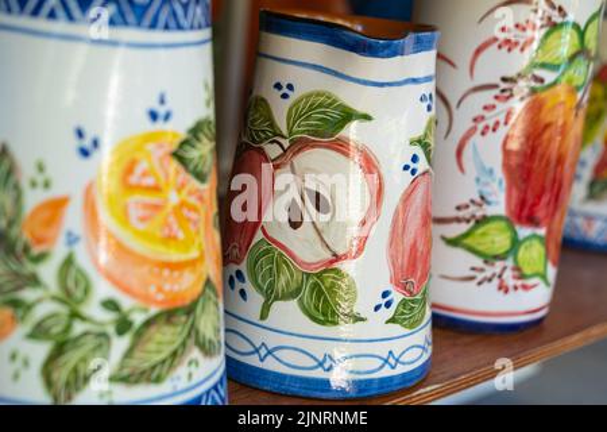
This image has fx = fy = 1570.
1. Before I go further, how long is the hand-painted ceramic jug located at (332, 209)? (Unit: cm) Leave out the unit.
20
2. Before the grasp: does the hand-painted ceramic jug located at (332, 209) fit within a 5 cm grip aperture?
no
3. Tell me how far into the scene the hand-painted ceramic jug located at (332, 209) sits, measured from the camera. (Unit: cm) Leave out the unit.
80
